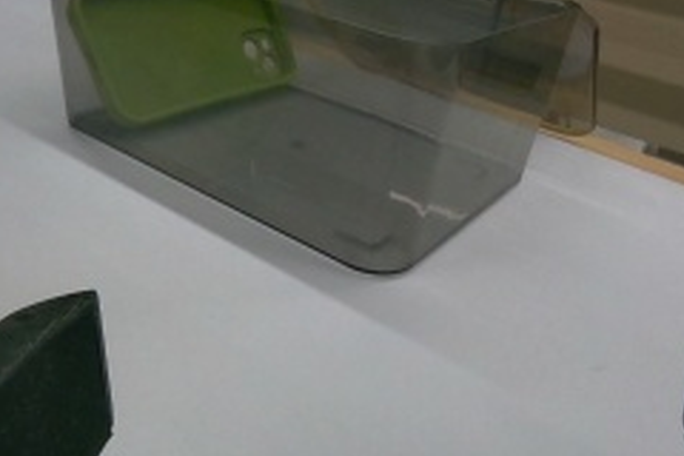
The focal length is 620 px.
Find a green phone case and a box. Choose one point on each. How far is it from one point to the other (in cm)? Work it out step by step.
Green phone case: pixel (183, 38), depth: about 26.7 cm
Box: pixel (334, 81), depth: about 23.0 cm
Gap in the image plane: about 7.2 cm
Depth gap = 26.7 - 23.0 = 3.7 cm
Total distance = sqrt(gap in the image plane^2 + depth gap^2) = sqrt(7.2^2 + 3.7^2) = 8.1 cm
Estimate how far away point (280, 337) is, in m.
0.23
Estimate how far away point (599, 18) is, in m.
1.32
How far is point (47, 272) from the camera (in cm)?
23.9
